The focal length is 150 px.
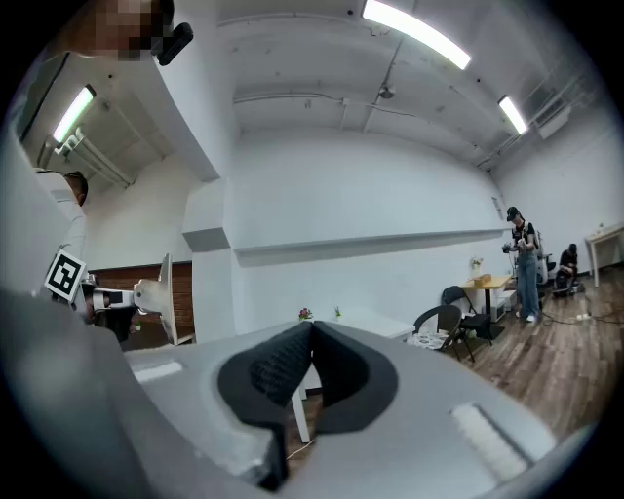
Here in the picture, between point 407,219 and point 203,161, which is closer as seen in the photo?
point 203,161

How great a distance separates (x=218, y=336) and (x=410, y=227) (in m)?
2.135

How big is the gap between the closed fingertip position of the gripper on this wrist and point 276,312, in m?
1.331

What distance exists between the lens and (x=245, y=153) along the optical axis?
1.489 metres

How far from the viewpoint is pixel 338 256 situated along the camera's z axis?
4.750ft

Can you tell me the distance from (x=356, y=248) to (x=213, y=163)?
156.8 cm

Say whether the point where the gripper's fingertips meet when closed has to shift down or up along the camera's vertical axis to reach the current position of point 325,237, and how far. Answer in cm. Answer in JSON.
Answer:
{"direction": "up", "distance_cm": 15.2}

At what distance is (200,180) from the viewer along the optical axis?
1158mm

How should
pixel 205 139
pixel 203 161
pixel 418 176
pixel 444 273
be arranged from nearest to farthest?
pixel 205 139 < pixel 203 161 < pixel 444 273 < pixel 418 176

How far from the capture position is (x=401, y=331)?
28.75 inches

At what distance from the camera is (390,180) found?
1558mm

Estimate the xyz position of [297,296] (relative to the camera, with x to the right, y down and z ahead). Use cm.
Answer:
(-14.6, 45.0, 132.7)

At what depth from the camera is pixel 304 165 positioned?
58.97 inches

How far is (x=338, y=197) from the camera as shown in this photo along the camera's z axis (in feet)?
4.680

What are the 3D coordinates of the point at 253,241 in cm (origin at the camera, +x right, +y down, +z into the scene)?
(-52.6, -6.4, 124.7)

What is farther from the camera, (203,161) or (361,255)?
(361,255)

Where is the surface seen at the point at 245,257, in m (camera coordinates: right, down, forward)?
(-0.670, 0.092, 1.367)

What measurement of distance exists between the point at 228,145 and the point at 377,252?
6.580ft

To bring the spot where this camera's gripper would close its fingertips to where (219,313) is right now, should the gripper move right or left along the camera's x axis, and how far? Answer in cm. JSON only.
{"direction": "left", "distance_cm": 77.8}

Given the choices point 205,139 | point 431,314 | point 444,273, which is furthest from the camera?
point 444,273

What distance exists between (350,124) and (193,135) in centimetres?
193.9

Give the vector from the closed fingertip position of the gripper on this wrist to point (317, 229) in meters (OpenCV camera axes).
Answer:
(0.042, -0.224, 1.216)

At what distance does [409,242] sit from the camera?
1.564 metres

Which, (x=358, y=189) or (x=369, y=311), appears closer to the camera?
(x=369, y=311)

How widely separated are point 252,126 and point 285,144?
61.3cm

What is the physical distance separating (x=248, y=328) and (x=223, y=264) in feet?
2.099

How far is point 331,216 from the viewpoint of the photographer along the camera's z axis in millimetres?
1366
